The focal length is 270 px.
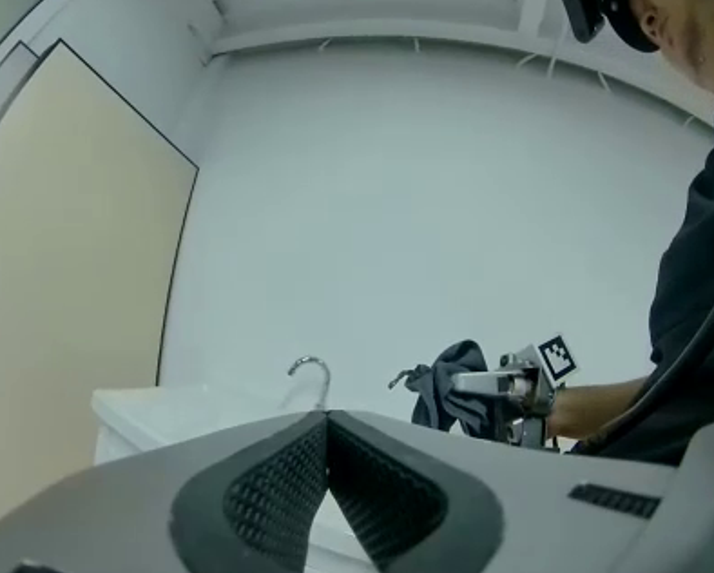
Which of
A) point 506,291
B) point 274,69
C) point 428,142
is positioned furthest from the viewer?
point 274,69

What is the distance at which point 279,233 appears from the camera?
1.143 meters

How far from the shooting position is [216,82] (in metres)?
1.508

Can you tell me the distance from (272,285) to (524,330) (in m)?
0.970

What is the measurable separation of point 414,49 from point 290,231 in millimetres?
1369

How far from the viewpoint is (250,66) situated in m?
1.521

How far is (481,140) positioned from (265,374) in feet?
4.488

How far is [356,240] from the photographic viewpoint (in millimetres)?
1079

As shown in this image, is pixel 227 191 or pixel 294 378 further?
pixel 227 191

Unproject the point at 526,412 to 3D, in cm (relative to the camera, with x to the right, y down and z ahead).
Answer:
(21.9, 16.1, 31.0)

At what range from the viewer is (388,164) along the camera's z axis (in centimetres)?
114.6

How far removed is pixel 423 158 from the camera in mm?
1126

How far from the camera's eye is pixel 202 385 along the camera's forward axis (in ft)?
3.090

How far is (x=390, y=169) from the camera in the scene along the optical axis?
44.71 inches

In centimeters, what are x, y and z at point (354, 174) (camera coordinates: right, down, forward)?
(-0.6, -49.5, 115.7)

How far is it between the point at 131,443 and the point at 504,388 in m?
0.769

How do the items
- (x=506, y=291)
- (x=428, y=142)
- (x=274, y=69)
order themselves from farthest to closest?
(x=274, y=69) > (x=428, y=142) > (x=506, y=291)

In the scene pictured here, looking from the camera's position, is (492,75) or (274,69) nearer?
(492,75)

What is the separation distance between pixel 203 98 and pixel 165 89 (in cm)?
26.8

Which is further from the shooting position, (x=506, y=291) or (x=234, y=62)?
(x=234, y=62)

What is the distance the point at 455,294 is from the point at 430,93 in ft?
3.442

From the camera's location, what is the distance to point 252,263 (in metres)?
1.128

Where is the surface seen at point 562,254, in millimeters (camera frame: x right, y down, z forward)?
(789, -114, 927)
